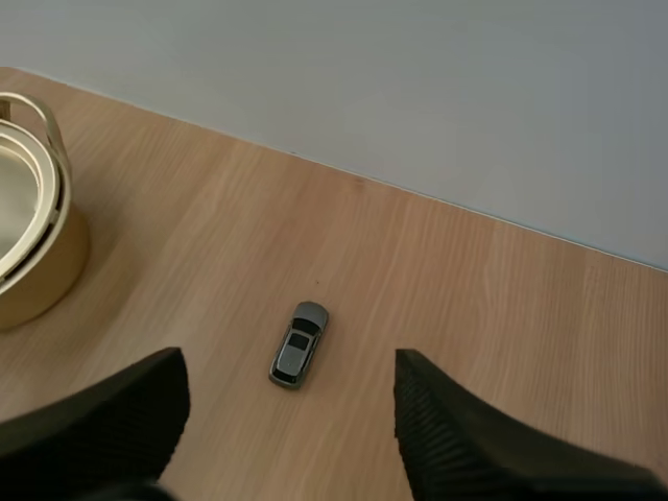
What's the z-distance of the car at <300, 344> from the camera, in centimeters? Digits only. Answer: 29.3
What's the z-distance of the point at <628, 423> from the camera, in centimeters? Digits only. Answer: 29.4
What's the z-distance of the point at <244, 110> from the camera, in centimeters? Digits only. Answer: 37.2
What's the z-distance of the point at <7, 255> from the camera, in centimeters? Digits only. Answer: 26.0
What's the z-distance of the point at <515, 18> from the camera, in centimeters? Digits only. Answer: 22.0
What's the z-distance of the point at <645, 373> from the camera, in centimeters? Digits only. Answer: 31.2
